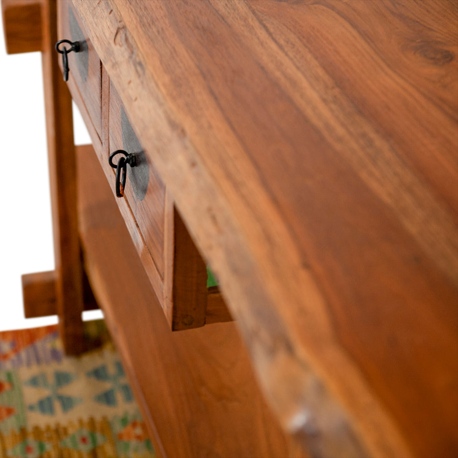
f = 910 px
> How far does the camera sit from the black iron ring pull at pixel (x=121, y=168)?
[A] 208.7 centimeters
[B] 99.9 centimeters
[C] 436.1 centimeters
[B]
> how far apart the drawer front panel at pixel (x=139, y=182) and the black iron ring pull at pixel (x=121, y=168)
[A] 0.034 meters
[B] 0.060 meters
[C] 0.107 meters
[B]
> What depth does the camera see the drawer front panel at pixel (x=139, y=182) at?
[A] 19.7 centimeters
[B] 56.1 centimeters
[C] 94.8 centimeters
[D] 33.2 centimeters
[C]
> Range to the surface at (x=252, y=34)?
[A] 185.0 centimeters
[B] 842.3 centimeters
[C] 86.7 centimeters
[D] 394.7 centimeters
[C]
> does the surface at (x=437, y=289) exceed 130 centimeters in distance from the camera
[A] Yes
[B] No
[B]
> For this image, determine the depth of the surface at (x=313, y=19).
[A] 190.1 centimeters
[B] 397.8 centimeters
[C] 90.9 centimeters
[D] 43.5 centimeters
[C]
